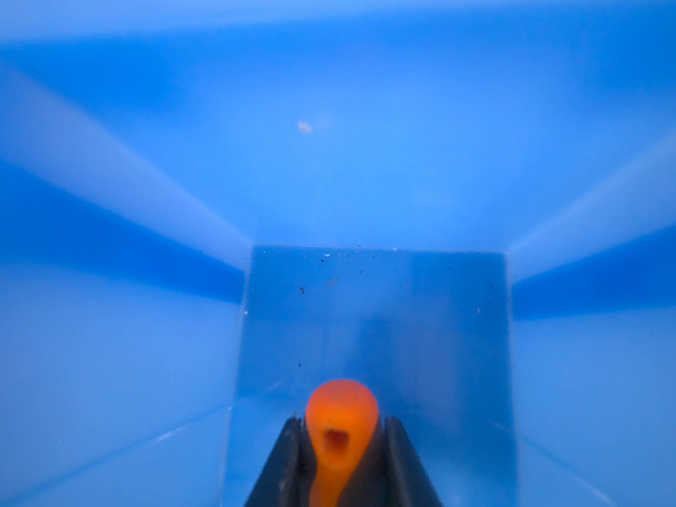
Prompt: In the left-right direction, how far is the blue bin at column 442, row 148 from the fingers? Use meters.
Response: 0.023 right

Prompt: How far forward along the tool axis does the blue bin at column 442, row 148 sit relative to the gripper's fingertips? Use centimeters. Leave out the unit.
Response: 1.1

